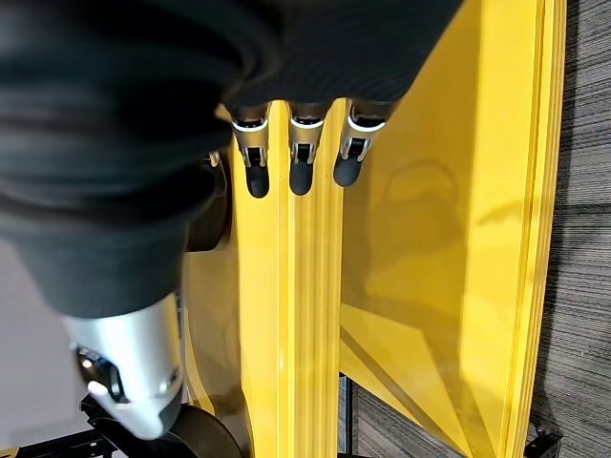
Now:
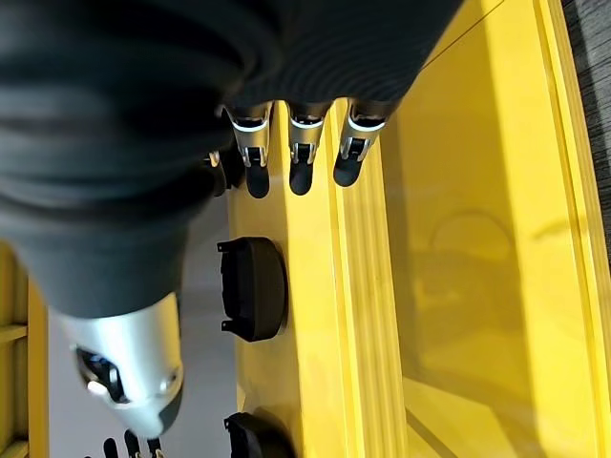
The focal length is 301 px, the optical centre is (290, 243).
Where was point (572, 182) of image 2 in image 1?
[538, 113]
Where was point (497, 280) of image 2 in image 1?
[447, 213]
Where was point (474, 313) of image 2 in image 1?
[419, 245]
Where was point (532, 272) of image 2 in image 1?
[481, 206]
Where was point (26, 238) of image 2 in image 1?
on the gripper
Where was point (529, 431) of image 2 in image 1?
[452, 352]
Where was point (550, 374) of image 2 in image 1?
[479, 302]
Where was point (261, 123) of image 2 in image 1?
on the gripper
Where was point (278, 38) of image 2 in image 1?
on the gripper
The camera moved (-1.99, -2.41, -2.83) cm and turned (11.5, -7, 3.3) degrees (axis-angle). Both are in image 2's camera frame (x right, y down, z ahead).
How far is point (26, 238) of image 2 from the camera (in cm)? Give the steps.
Same point in image 1: it moves with the camera, so can't triangulate
Depth ≈ 5.3 cm
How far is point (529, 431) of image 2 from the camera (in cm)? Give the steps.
Same point in image 1: (452, 352)
Lens distortion: small
With the camera's turn undone = (452, 352) rotated by (-11.5, 7, -3.3) degrees = (533, 427)
Parallax in x = 533 - 529 = 4 px, too small to triangulate
Depth ≈ 39.3 cm
